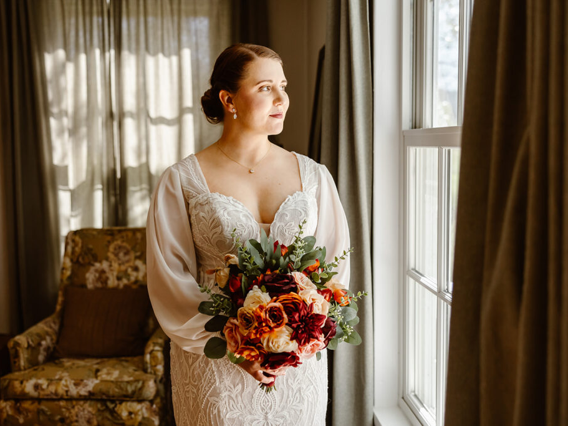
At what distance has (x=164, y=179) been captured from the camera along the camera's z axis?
5.61ft

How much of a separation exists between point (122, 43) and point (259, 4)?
982mm

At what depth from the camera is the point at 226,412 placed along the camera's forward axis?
1.57 m

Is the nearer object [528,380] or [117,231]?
[528,380]

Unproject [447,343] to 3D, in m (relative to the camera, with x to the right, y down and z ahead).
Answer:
(0.52, 0.41, 1.70)

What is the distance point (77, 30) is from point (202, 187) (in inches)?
102

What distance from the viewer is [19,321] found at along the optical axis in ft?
12.5

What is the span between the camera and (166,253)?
5.39 feet

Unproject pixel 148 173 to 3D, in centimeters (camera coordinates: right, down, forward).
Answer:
(-96, -28, 377)

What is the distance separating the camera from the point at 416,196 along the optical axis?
80.3 inches

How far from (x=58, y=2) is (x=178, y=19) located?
813 millimetres

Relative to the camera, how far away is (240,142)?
5.72 feet

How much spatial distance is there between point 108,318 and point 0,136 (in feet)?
5.66

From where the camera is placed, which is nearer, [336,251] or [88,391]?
[336,251]

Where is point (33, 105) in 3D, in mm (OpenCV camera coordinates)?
(-1742, -745, 3684)

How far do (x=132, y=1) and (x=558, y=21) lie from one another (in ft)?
11.7

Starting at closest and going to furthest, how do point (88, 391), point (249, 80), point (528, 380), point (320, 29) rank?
point (528, 380) < point (249, 80) < point (88, 391) < point (320, 29)

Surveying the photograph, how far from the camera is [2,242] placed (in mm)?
3933

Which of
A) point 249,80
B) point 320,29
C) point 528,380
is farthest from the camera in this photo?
point 320,29

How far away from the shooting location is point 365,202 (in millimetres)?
2045

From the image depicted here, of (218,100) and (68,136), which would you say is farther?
(68,136)

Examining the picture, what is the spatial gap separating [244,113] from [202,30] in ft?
7.61

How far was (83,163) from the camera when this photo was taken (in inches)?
148
